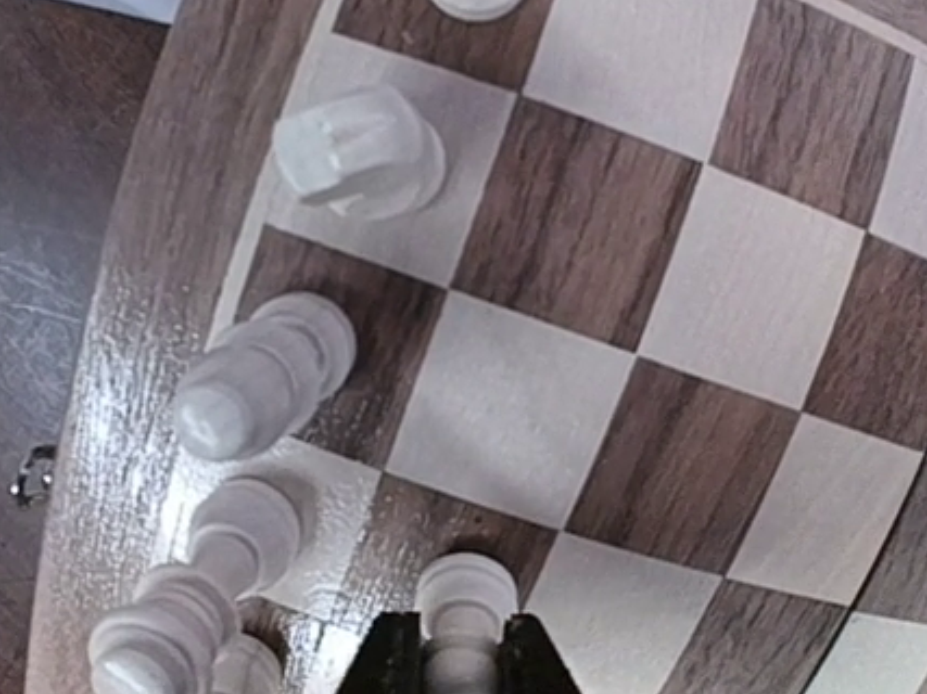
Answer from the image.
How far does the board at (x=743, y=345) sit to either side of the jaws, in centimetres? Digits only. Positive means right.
4
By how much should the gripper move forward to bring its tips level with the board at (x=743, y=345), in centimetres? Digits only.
3
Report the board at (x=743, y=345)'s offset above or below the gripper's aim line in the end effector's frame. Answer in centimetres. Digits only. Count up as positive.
3
